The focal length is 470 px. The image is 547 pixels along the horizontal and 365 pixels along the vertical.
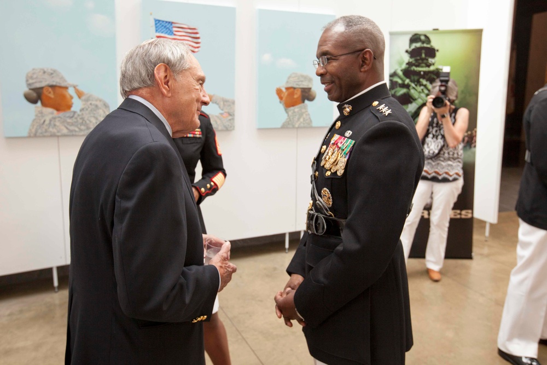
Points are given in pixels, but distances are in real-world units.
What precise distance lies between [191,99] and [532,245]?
2289 mm

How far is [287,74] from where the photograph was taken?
492cm

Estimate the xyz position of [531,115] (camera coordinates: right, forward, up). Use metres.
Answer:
(1.50, 2.72, 0.39)

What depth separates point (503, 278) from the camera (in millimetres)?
4582

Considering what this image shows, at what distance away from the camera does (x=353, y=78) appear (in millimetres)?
1729

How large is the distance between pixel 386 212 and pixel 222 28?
11.4 ft

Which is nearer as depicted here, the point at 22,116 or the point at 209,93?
the point at 22,116

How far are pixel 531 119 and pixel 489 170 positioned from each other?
3488mm

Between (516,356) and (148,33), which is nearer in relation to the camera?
(516,356)

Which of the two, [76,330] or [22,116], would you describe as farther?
[22,116]

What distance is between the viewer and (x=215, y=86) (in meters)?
4.56

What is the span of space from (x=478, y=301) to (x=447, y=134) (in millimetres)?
1496

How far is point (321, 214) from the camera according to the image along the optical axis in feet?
5.85

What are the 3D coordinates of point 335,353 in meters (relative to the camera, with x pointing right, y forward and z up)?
(0.23, 1.73, -0.63)

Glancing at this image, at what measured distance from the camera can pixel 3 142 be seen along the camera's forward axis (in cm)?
381

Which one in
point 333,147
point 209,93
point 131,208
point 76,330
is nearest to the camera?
point 131,208

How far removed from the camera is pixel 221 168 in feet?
10.4

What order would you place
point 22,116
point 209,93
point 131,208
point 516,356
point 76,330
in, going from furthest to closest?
point 209,93
point 22,116
point 516,356
point 76,330
point 131,208

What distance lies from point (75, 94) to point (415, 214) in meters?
3.20

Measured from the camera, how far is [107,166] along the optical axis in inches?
50.0

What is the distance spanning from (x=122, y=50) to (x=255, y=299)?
8.22 ft

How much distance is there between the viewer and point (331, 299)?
64.3 inches

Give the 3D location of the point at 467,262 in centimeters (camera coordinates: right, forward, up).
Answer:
(208, 500, -86)
